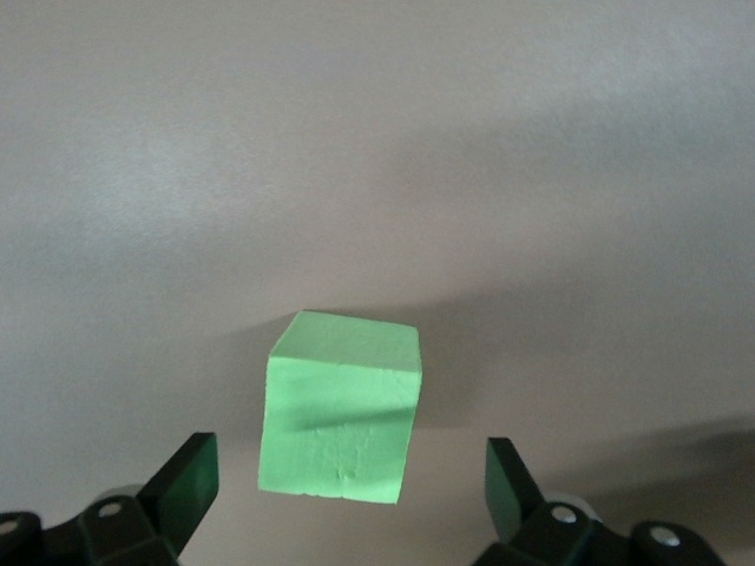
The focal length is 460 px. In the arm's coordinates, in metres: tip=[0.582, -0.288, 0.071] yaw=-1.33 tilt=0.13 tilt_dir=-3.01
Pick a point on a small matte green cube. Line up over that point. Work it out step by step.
Small matte green cube: pixel (342, 407)
Where the gripper would land: (355, 434)
Error right in the image ≈ -0.005 m
Error up in the image ≈ 0.013 m
Image right, in the arm's axes = (cos(yaw), sin(yaw)) = (cos(-1.33), sin(-1.33)) = (0.238, -0.971)
Image up, in the arm's axes = (-sin(yaw), cos(yaw)) = (0.971, 0.238)
Move = error right * image right + error up * image up = -0.005 * (0.238, -0.971) + 0.013 * (0.971, 0.238) = (0.011, 0.008) m
New position = tip + move = (0.582, -0.288) + (0.011, 0.008) = (0.593, -0.280) m
Distance to move = sqrt(0.011^2 + 0.008^2) = 0.014 m
Lined up to begin with (within 0.02 m)? 0.014 < 0.02, so yes
